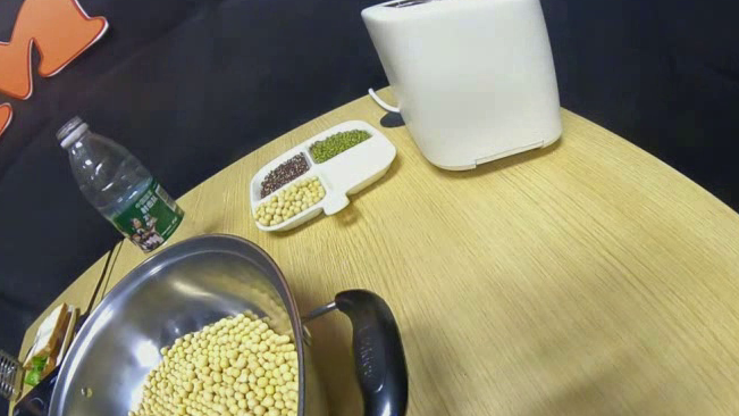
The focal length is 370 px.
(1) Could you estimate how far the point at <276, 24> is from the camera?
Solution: about 19.5 inches
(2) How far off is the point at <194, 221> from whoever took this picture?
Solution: about 16.8 inches
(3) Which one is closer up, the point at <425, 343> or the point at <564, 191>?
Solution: the point at <425, 343>
